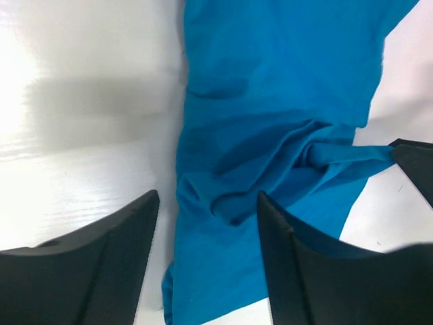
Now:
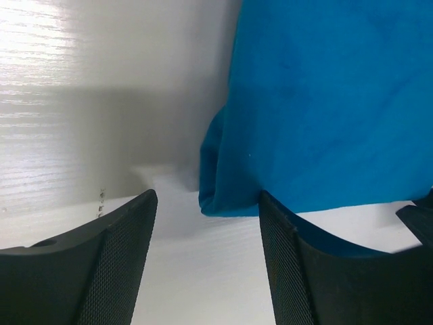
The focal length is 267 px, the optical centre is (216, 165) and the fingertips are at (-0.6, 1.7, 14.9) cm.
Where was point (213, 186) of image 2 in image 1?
[170, 311]
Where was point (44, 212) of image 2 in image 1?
out of view
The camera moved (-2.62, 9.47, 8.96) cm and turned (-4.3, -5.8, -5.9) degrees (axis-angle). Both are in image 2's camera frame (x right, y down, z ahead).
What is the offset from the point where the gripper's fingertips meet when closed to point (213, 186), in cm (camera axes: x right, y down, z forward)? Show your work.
Match in image 1: (170, 311)
Lens distortion: small
Without the rotation = (170, 311) rotated by (4.3, 5.8, 5.9) degrees = (186, 280)
Disparity in y = 280 − 186 = 94 px
Pixels from centre = 280 − 165 = 115 px
Depth = (focal length × move down − pixels from centre × move ahead) / disparity = (267 × 9.47 − 115 × 8.96) / 94 = (2528.49 − 1030.4) / 94 = 1498.09 / 94 = 15.9 cm
Right of the camera = (x − centre x) × depth / focal length = (213 − 216) × 15.9 / 267 = -0.2 cm
Down from the camera = (y − centre y) × depth / focal length = (186 − 165) × 15.9 / 267 = 1.3 cm
Offset = (right, down, depth) − fingertips = (-0.2, 1.3, 15.9) − (-0.6, 1.7, 14.9) = (0.4, -0.4, 1.0) cm
Is that point where the fingertips would close? maybe
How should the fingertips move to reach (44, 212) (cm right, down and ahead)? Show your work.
Match in image 1: out of view, so can't triangulate
Depth ≈ 13.8 cm
Right of the camera = (x − centre x) × depth / focal length = (44 − 216) × 13.8 / 267 = -8.9 cm
Down from the camera = (y − centre y) × depth / focal length = (212 − 165) × 13.8 / 267 = 2.4 cm
Offset = (right, down, depth) − fingertips = (-8.9, 2.4, 13.8) − (-0.6, 1.7, 14.9) = (-8.3, 0.7, -1.1) cm
Is that point where the fingertips would close? no
